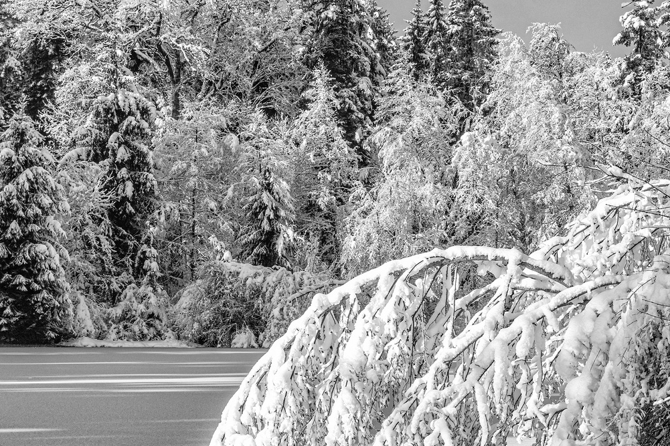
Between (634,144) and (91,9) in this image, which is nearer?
(634,144)

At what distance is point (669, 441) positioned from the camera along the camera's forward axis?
17.3 feet

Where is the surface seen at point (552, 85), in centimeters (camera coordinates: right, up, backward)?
(580, 366, -2580)

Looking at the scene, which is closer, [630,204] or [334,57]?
[630,204]

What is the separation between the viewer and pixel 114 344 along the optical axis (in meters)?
27.2

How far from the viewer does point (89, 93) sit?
3100 centimetres

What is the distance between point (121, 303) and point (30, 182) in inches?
173

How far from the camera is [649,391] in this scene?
16.5 ft

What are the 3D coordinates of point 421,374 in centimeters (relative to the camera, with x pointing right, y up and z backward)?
(57, -99, -636)

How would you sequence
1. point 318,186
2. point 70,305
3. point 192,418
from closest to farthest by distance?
point 192,418, point 70,305, point 318,186

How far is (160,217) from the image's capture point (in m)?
29.9

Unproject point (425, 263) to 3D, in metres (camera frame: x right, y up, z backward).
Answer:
(0.58, -0.26, -6.28)

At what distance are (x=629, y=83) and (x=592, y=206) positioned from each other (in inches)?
312

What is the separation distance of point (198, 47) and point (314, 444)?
2726 centimetres

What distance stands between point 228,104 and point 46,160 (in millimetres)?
8571

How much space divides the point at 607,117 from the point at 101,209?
1498 cm

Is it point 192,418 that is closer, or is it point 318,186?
point 192,418

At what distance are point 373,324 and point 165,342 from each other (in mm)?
22620

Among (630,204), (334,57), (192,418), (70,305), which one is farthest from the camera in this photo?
(334,57)

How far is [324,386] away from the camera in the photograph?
624cm

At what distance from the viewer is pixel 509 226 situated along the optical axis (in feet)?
80.0

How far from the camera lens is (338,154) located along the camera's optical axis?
104 ft

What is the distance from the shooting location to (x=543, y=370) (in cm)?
556
